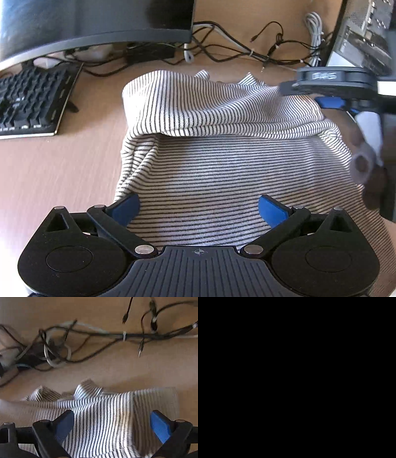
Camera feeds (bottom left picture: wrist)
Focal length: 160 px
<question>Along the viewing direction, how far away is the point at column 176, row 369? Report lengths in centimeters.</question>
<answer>26.7 centimeters</answer>
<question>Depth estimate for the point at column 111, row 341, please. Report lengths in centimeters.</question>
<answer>34.8 centimeters</answer>
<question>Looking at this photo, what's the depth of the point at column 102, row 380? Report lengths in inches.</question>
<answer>11.5 inches</answer>
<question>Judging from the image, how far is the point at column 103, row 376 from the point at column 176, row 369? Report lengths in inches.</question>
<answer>5.3 inches</answer>
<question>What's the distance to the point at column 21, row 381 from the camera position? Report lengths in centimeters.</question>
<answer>35.6 centimeters</answer>
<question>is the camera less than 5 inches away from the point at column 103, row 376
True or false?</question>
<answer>false</answer>
